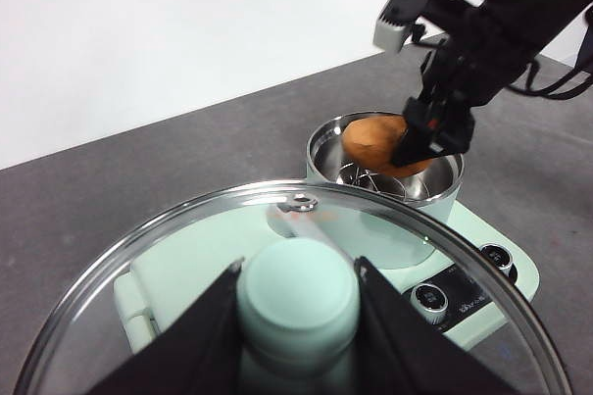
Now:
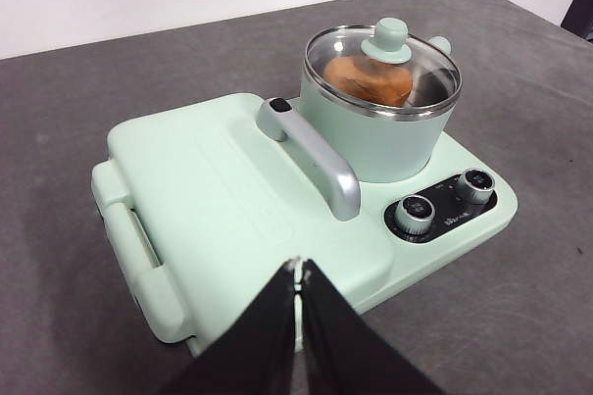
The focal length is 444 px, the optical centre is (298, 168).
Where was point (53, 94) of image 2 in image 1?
[79, 192]
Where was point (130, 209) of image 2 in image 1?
[150, 319]
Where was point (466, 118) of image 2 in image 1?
[481, 176]
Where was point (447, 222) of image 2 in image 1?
[462, 308]
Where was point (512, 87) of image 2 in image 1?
[527, 139]
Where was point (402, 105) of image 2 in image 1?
[409, 184]
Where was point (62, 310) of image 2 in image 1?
out of view
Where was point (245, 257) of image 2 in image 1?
hidden
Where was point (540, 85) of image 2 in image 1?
[557, 134]
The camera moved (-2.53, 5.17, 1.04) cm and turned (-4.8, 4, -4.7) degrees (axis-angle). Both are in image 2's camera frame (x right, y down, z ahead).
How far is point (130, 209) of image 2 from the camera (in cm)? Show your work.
Match in image 1: (150, 319)
Lens distortion: small
Without the rotation = (150, 319) rotated by (4.8, -4, 4.7) degrees = (108, 268)
Disparity in y = 268 - 209 = 59 px
Pixels from centre = 268 - 168 = 100 px
Depth = (focal length * move down - pixels from centre * move ahead) / disparity = (444 * 5.17 - 100 * 1.04) / 59 = (2295.48 - 104) / 59 = 2191.48 / 59 = 37.1 cm
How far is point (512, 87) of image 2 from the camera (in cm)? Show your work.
Match in image 1: (527, 139)
Lens distortion: small
Without the rotation = (527, 139) rotated by (4.8, -4, 4.7) degrees = (494, 120)
Disparity in y = 120 - 87 = 33 px
Pixels from centre = 120 - 168 = -48 px
Depth = (focal length * move down - pixels from centre * move ahead) / disparity = (444 * 5.17 - (-48) * 1.04) / 33 = (2295.48 - (-49.92)) / 33 = 2345.4 / 33 = 71.1 cm
